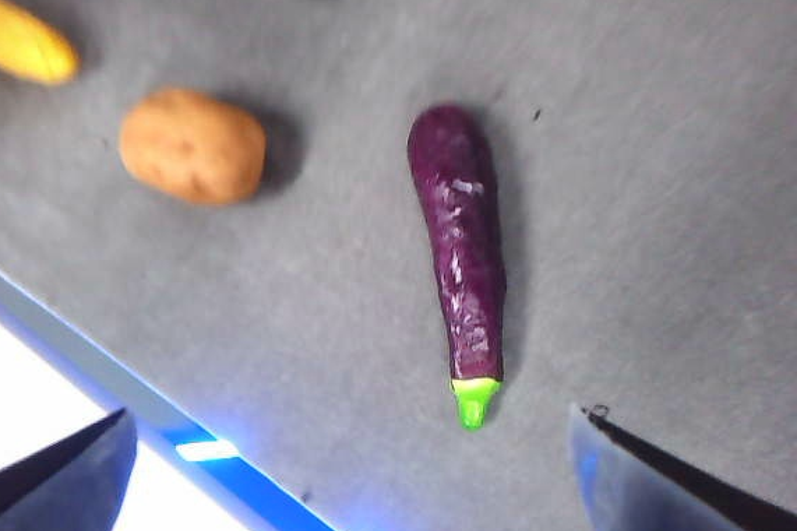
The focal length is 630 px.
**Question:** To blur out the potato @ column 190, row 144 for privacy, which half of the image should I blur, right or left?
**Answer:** Left

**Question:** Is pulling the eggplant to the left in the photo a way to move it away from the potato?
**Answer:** No

